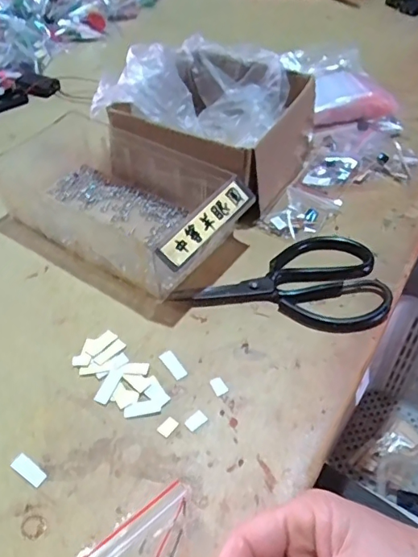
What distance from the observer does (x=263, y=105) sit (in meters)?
0.582

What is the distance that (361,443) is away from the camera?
109.4 centimetres

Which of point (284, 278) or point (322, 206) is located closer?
point (284, 278)

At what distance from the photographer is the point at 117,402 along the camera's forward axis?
379mm

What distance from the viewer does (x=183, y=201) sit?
533mm

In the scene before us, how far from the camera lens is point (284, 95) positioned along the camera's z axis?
0.578 m

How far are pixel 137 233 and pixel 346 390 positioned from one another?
0.836ft

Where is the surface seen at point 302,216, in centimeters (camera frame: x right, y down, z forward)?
(9.5, -6.3, 51.1)

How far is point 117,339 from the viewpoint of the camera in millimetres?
420

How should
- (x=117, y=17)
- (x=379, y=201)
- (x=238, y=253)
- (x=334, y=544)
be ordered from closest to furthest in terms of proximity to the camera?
1. (x=334, y=544)
2. (x=238, y=253)
3. (x=379, y=201)
4. (x=117, y=17)

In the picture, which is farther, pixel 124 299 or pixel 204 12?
pixel 204 12

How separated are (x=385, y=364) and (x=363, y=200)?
696 millimetres

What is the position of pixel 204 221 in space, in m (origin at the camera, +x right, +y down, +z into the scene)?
(-0.004, -0.049, 0.431)

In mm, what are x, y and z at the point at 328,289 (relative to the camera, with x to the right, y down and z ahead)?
(106, 10, 445)

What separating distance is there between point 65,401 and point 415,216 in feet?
1.261

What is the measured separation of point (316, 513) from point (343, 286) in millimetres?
236

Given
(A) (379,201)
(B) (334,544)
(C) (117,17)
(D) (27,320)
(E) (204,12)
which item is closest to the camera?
(B) (334,544)

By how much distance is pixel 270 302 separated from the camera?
0.441 m

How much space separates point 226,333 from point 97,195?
233mm

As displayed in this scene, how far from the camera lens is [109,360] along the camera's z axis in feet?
1.331

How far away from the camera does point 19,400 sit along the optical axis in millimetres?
385

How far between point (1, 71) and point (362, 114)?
1.739 feet
